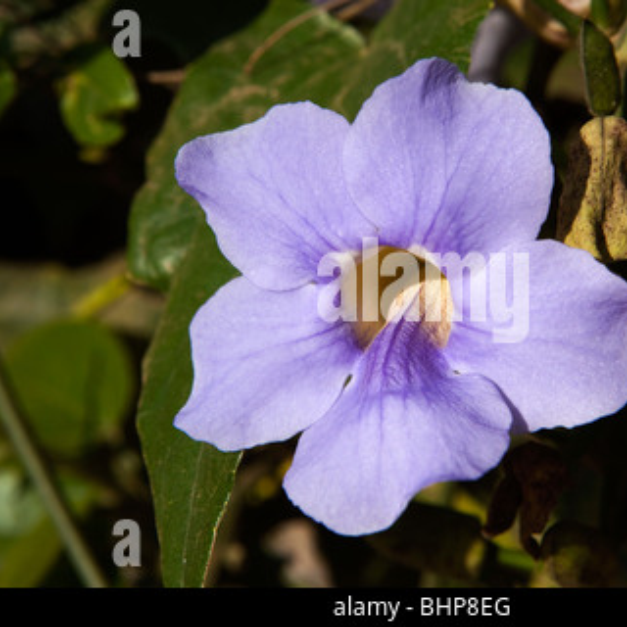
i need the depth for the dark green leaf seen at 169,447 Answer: 26.8 centimeters.
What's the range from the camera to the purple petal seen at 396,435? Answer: 23.2 centimeters.
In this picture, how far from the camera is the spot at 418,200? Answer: 23.9 centimeters.
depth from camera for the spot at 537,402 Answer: 23.2 centimeters.
